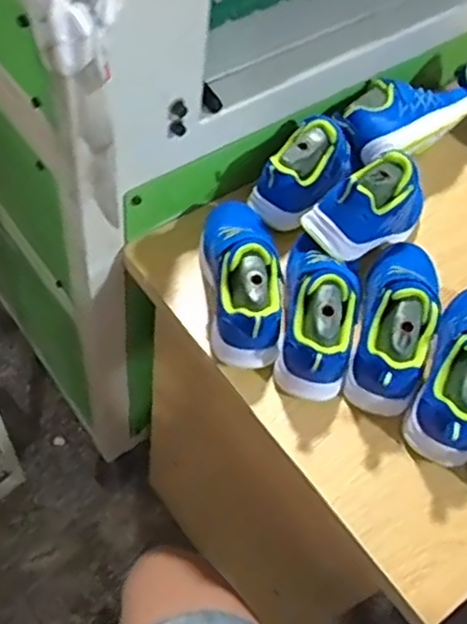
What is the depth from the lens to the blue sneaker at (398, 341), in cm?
65.1
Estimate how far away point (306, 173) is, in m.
0.707
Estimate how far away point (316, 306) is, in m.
0.614
